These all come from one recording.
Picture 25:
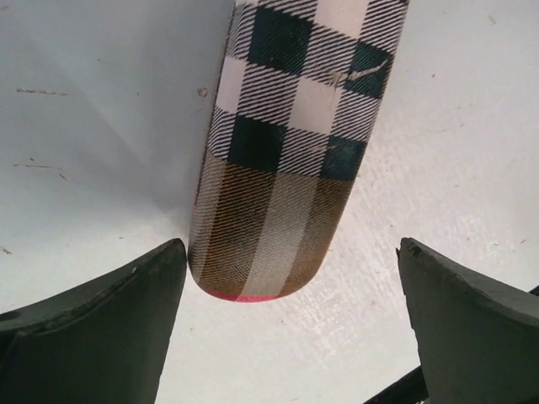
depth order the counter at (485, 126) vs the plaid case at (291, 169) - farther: the counter
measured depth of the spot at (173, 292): 13.5 cm
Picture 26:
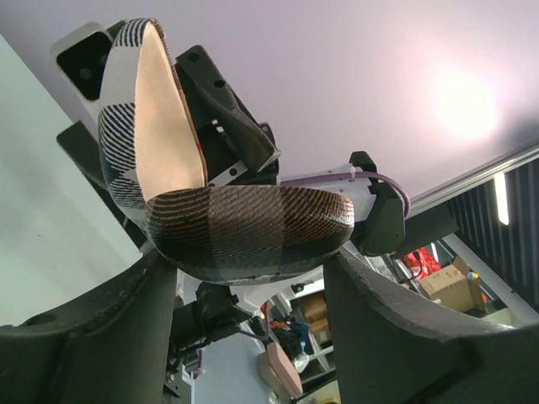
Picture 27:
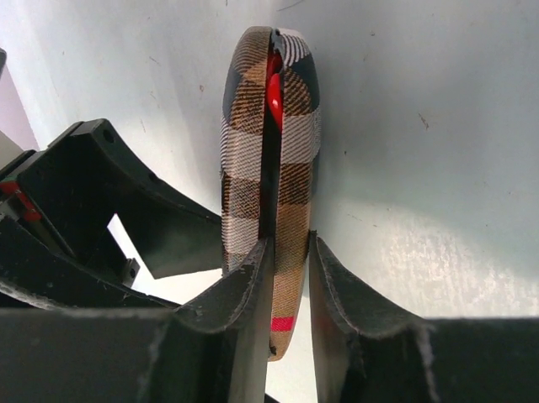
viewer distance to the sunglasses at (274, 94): 11.8 cm
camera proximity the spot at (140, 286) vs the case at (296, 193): the case at (296, 193)
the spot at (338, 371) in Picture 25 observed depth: 24.5 cm
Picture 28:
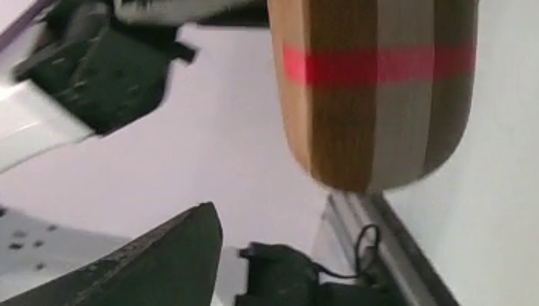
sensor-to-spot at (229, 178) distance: 89.1 cm
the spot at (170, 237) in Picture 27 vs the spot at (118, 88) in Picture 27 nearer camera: the spot at (170, 237) in Picture 27
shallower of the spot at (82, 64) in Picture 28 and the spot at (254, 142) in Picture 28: the spot at (82, 64) in Picture 28
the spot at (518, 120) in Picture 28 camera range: 46.2 cm
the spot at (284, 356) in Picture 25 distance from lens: 22.5 cm
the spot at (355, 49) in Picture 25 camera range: 11.8 cm
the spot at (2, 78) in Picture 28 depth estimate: 39.0 cm
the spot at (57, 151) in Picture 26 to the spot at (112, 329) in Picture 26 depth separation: 47.8 cm
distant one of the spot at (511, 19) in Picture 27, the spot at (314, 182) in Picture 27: the spot at (314, 182) in Picture 27
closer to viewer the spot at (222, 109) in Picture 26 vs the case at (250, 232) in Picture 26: the case at (250, 232) in Picture 26
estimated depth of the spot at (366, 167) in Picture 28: 18.5 cm
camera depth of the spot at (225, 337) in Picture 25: 20.7 cm
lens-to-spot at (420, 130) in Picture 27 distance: 13.0 cm
